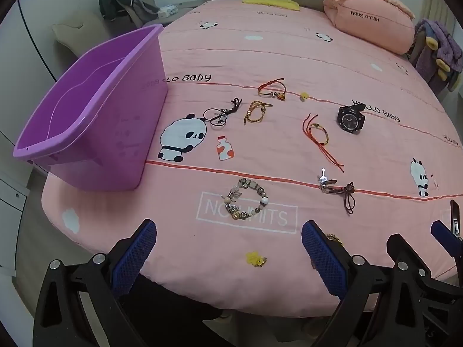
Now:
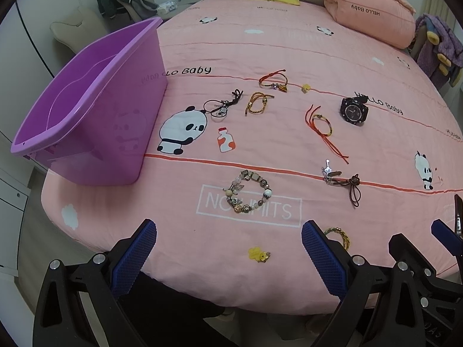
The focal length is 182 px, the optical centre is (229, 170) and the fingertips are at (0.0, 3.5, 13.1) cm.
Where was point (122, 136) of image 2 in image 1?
[123, 142]
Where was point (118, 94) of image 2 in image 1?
[120, 101]
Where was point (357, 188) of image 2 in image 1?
[352, 196]
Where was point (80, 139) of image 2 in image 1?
[83, 146]
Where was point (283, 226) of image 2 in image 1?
[280, 233]
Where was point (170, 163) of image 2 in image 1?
[170, 170]
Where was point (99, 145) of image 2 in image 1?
[101, 152]
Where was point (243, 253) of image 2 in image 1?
[240, 257]
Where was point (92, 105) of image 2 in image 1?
[97, 115]
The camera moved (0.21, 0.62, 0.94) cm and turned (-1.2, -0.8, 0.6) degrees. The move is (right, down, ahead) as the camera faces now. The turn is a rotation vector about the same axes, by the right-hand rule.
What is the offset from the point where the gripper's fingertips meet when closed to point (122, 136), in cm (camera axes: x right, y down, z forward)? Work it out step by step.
Match in image 1: (123, 142)
Lens distortion: too large to triangulate
Depth by eye: about 22.9 cm
Right of the camera: about -15.6 cm
Down from the camera: about -4.9 cm
From the fingertips = (right, down, depth) - fingertips = (-15.6, -4.9, 22.9) - (0.0, 3.5, 13.1) = (-15.6, -8.4, 9.8) cm
Between the fingers? no
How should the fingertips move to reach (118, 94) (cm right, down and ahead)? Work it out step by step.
Match in image 1: (120, 101)
Lens distortion: too large to triangulate
Depth by eye: about 19.8 cm
Right of the camera: about -15.1 cm
Down from the camera: about -10.3 cm
From the fingertips = (right, down, depth) - fingertips = (-15.1, -10.3, 19.8) - (0.0, 3.5, 13.1) = (-15.1, -13.8, 6.7) cm
Between the fingers? no
